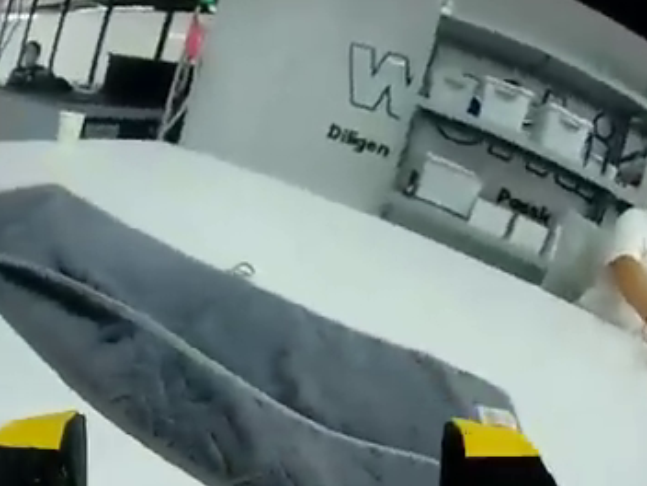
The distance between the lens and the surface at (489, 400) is 36 cm.
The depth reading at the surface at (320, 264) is 60 cm.
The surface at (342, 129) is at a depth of 273 cm.
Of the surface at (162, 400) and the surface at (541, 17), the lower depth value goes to the surface at (162, 400).
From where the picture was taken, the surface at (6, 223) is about 35 cm away.
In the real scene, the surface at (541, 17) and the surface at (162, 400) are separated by 311 cm, point to point.
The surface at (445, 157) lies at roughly 258 cm from the camera.
